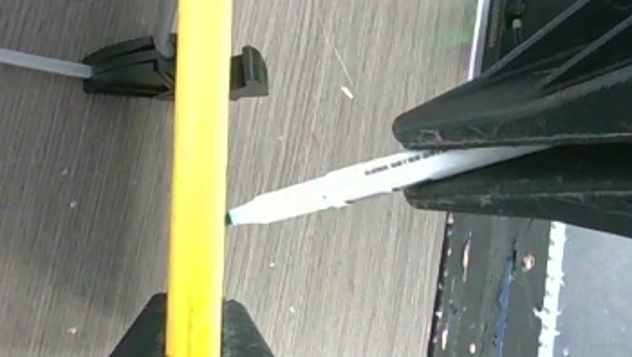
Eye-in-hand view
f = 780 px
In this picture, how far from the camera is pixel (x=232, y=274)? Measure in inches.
12.7
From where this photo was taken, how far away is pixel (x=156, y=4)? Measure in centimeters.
30.5
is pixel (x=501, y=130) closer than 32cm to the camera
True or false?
true
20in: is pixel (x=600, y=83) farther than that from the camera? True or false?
false
